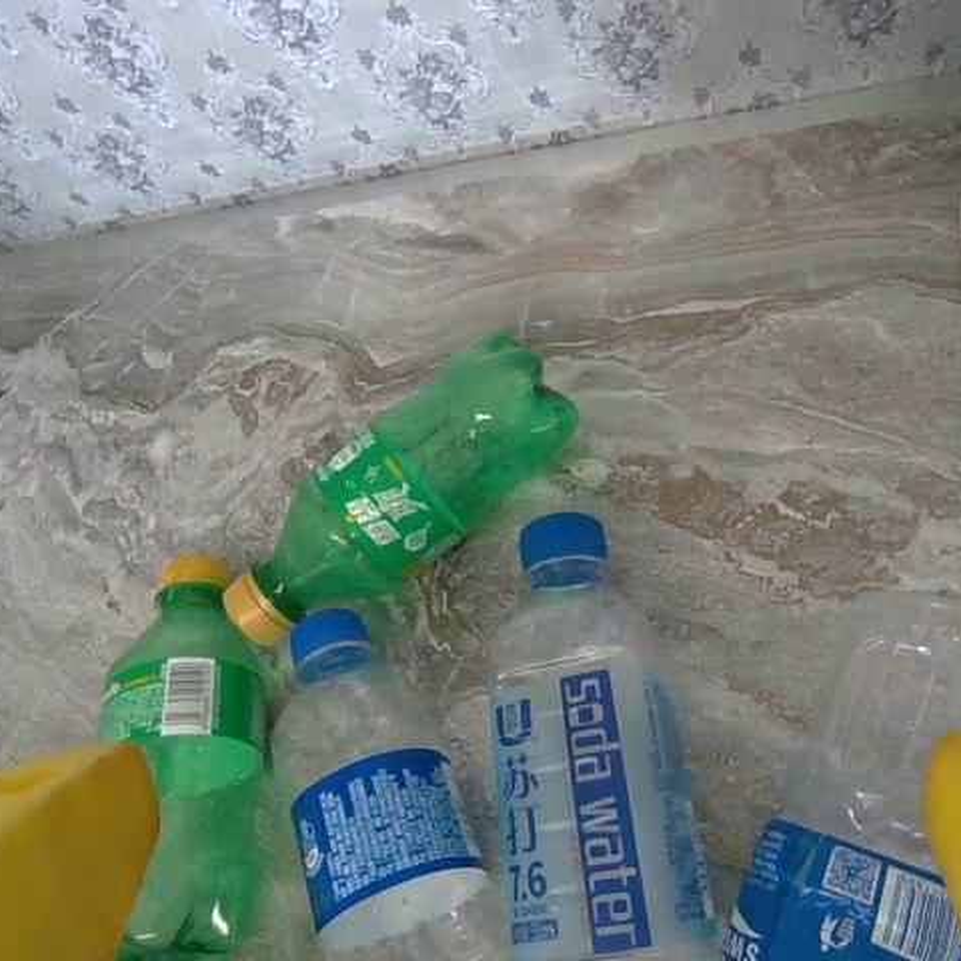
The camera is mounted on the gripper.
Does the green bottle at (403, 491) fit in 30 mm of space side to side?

No.

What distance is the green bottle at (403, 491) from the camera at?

295 mm.

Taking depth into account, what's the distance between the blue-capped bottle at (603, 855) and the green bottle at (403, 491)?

145 mm.

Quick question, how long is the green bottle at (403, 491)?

156 mm.

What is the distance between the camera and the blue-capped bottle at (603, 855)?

215 mm.

